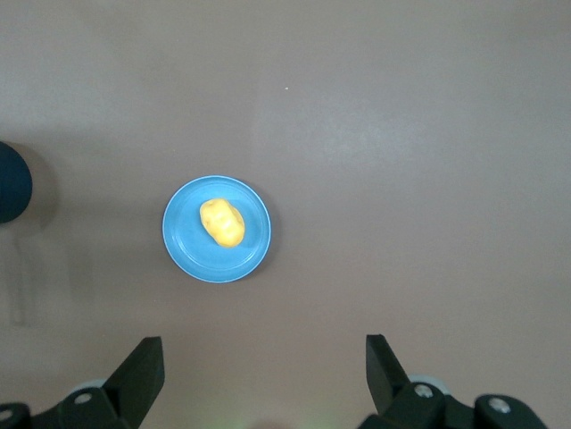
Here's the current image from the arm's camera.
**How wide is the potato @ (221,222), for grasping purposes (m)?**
Around 0.065 meters across.

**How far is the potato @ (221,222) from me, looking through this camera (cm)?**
The camera is 59.7 centimeters from the potato @ (221,222).

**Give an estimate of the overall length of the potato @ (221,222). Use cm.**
About 9.3 centimeters, I think.

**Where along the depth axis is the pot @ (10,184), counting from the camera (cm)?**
I'd estimate 57.9 centimeters.

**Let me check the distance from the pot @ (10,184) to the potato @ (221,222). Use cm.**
36.2 centimeters or so.

